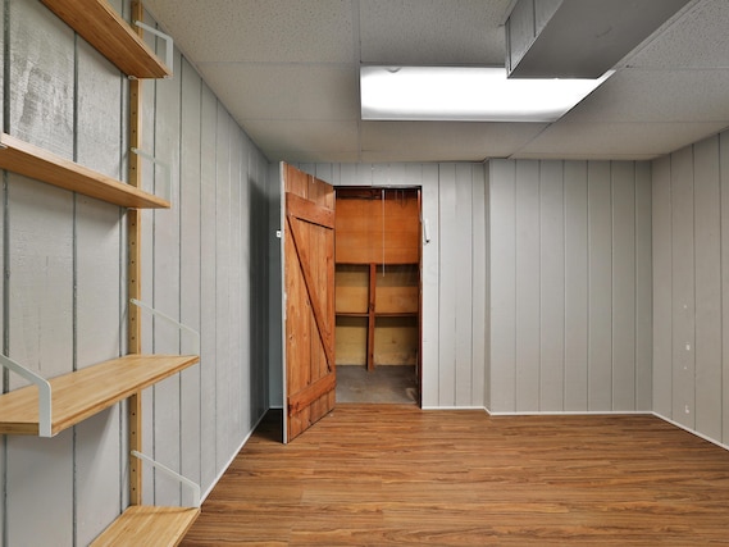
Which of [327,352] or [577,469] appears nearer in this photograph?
[577,469]

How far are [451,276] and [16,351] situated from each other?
9.79 feet

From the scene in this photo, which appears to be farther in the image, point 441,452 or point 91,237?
point 441,452

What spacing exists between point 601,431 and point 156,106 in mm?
3453

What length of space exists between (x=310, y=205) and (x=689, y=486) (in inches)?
115

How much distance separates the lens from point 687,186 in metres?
2.99

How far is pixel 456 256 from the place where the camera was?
3456mm

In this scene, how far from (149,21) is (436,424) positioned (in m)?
2.98

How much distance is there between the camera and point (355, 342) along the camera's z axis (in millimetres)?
4863

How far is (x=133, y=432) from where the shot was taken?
4.36ft

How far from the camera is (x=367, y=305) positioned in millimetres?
4805

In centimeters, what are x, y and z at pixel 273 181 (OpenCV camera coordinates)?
(-80, -82, 351)

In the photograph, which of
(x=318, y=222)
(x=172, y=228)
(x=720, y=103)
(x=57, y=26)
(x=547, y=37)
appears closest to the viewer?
(x=57, y=26)

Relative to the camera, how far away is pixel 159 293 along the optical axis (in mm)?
1560

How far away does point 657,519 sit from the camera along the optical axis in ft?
6.30

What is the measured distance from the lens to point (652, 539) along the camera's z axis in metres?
1.77

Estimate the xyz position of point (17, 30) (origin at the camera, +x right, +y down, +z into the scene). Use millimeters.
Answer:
(-803, -563, 916)

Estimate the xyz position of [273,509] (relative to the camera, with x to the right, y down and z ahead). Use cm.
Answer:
(-45, 117, 198)

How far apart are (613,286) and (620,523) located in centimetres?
200

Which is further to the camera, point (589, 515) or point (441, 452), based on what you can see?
point (441, 452)

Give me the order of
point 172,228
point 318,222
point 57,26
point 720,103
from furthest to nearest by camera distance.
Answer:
point 318,222
point 720,103
point 172,228
point 57,26

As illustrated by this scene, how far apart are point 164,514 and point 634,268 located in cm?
366

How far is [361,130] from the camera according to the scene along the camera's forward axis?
267 centimetres
